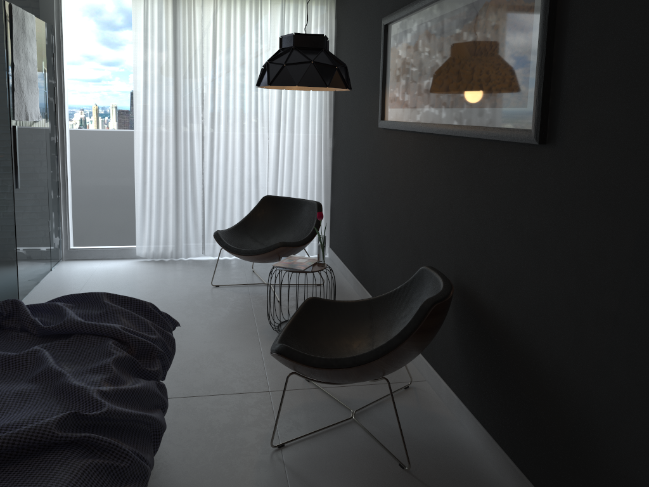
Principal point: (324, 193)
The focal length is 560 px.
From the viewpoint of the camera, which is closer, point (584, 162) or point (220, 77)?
point (584, 162)

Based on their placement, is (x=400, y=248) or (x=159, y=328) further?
(x=400, y=248)

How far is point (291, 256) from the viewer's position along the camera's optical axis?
3811 mm

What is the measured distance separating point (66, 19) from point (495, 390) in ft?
15.2

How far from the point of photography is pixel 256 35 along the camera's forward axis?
5131mm

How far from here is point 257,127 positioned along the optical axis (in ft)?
17.2

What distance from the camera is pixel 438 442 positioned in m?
2.47

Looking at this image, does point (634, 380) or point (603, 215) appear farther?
point (603, 215)

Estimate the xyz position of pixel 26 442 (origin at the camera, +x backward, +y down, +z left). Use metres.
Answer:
(-1.42, 0.63, 0.76)

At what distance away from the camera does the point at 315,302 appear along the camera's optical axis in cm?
293

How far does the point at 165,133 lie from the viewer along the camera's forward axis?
515 centimetres

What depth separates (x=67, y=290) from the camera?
14.3 ft

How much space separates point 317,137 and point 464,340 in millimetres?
3176

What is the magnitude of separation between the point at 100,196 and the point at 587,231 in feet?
14.9

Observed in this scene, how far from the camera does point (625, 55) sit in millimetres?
1589

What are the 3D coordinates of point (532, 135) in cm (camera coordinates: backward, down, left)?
(-199, -21, -74)

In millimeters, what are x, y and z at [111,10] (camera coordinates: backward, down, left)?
(-5013, -1638, 1910)

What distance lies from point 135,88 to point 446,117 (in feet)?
10.7

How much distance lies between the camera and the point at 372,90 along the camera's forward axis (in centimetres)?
411

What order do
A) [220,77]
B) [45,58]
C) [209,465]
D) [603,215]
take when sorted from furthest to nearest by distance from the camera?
[220,77]
[45,58]
[209,465]
[603,215]

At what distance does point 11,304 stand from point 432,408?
195 centimetres

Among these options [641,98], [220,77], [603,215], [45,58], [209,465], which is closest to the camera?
[641,98]

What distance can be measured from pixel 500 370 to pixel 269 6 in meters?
3.98
